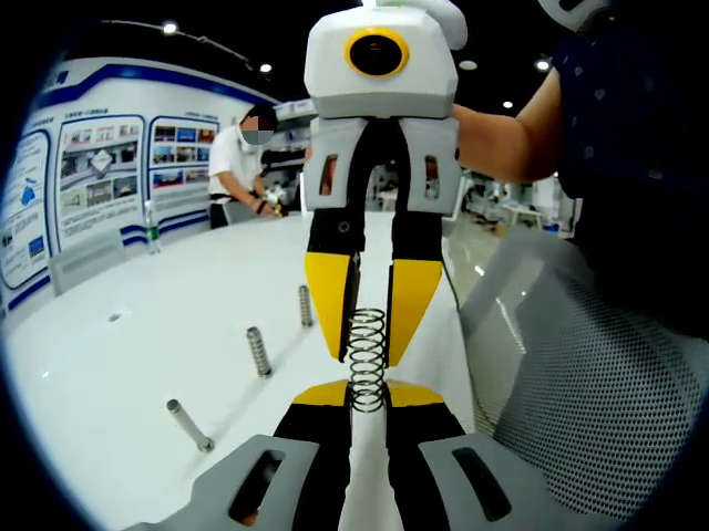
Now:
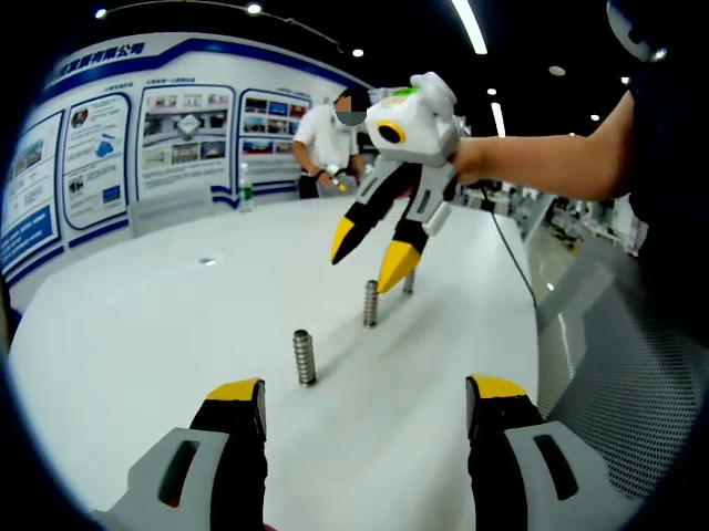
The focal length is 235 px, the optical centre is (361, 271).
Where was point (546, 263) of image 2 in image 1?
[471, 250]
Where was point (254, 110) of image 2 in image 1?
[163, 138]
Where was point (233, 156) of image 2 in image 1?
[144, 191]
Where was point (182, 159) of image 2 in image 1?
[96, 201]
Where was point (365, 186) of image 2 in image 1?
moved
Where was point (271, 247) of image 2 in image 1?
[174, 292]
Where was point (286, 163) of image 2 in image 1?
[196, 192]
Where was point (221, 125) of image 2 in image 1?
[131, 159]
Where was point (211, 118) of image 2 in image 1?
[122, 152]
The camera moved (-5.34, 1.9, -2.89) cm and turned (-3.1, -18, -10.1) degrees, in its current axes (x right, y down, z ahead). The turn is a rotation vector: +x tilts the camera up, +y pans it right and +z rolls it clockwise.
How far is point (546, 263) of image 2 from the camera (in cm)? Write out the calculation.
Match in image 1: (471, 250)
Lens distortion: too large to triangulate
Depth ~ 242.1 cm
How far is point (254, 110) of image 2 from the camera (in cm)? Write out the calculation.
Match in image 1: (163, 138)
Lens distortion: too large to triangulate
Depth ~ 173.6 cm
